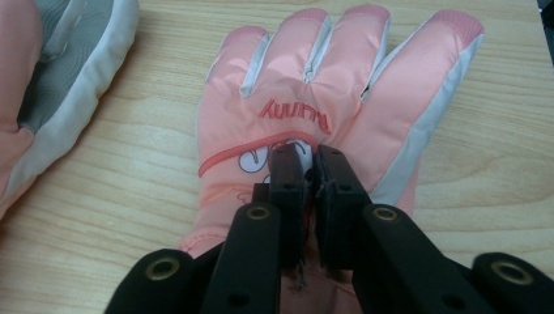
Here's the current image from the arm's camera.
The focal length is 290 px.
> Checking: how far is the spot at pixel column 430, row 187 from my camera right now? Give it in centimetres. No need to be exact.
about 14 cm
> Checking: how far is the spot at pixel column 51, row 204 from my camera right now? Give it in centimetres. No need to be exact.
about 13 cm
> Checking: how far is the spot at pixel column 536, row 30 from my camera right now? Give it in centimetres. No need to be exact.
about 18 cm
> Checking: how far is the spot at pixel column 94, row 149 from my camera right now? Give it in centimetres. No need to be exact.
about 14 cm
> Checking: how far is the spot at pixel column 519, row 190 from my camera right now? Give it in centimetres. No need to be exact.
about 14 cm
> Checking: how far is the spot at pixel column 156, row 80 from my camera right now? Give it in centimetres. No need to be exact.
about 16 cm
